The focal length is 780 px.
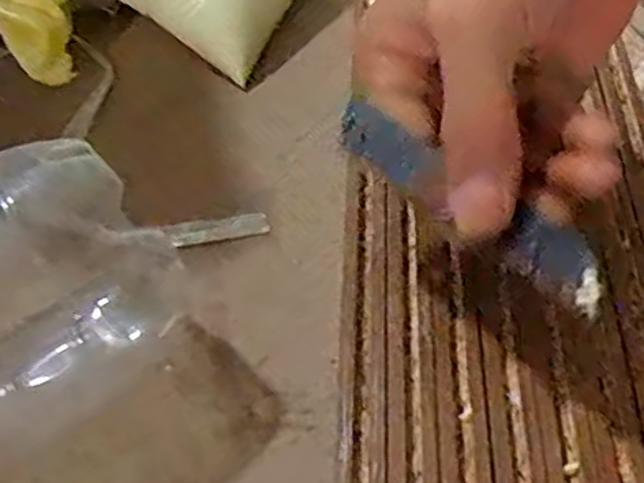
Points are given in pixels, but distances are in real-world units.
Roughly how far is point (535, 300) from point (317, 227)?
12.4 cm

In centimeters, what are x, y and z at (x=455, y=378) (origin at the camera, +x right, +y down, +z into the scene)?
(4.3, 4.4, 25.2)

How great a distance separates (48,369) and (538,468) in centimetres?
18.9

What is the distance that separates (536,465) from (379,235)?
0.099 meters

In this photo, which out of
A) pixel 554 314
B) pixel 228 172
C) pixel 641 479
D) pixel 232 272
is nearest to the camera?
pixel 641 479

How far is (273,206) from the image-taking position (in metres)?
0.370

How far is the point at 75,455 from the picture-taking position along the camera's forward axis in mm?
298

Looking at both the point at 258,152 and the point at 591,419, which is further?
the point at 258,152

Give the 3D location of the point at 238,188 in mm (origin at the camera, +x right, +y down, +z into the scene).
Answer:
(-40, -25, 380)

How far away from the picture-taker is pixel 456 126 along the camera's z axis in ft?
0.711

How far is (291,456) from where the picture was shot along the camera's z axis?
29.1 centimetres

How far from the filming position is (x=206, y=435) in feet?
0.981

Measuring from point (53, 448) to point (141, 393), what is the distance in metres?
0.034

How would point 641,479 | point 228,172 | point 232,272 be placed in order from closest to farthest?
1. point 641,479
2. point 232,272
3. point 228,172

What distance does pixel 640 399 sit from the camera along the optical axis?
0.792ft

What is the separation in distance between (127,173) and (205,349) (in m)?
0.114

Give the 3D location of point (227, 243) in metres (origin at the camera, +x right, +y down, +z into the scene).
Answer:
(-0.042, 0.001, 0.355)

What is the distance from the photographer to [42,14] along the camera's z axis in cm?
40.1

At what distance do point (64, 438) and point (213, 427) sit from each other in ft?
0.172

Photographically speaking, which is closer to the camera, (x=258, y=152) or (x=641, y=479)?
(x=641, y=479)

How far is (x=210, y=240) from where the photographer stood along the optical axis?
35.5 cm

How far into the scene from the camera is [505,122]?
0.211 metres

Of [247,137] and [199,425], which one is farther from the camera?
[247,137]
